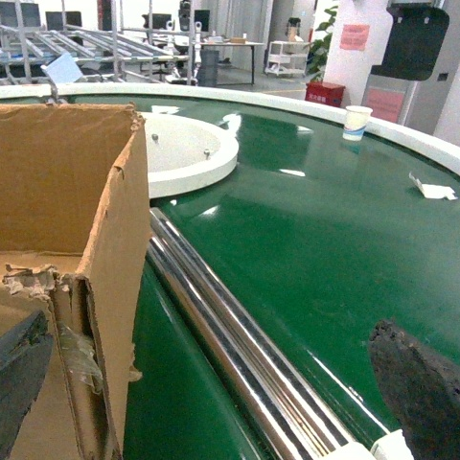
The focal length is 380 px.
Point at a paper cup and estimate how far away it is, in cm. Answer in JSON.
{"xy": [356, 121], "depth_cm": 109.2}
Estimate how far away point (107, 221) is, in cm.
21.0
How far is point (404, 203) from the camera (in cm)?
77.9
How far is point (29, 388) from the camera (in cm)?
8.4
